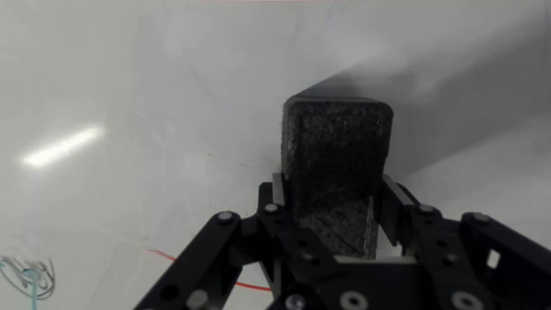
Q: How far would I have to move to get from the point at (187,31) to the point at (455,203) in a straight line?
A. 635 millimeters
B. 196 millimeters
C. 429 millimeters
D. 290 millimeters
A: B
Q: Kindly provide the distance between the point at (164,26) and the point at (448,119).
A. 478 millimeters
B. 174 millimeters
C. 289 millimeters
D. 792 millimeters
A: B
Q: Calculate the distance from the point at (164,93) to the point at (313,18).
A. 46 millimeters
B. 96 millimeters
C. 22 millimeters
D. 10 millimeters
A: B
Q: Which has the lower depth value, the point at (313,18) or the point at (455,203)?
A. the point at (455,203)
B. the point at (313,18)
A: B
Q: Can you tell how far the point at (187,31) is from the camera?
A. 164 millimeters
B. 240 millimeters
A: A
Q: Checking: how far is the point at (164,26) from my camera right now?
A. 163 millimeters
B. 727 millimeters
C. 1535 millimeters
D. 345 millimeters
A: A
